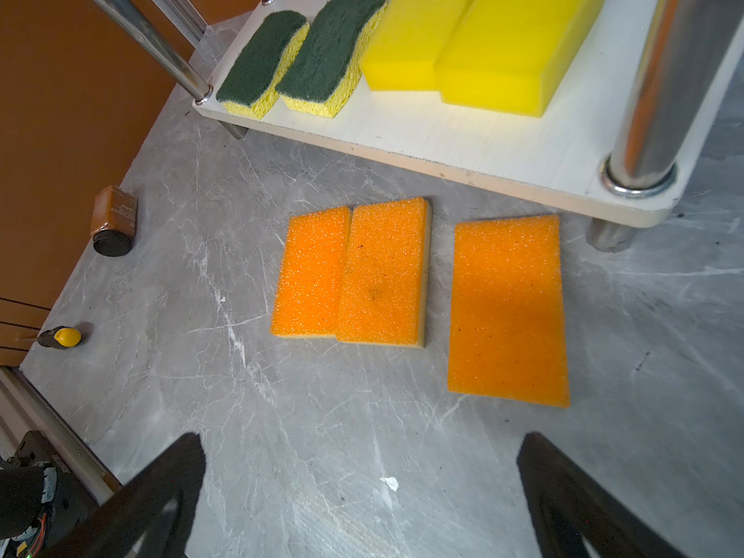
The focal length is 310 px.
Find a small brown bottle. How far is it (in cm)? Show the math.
Location: (113, 219)
Opposite edges: (110, 256), (117, 187)
Apparent span = sqrt((117 - 110)**2 + (256 - 187)**2) = 69 px
True span ~ 11.0 cm
Depth = focal length * true span / apparent span = 310 * 11.0 / 69 = 49.4 cm
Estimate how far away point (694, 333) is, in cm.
17.7
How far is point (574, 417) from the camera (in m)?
0.19
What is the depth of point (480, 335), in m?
0.21
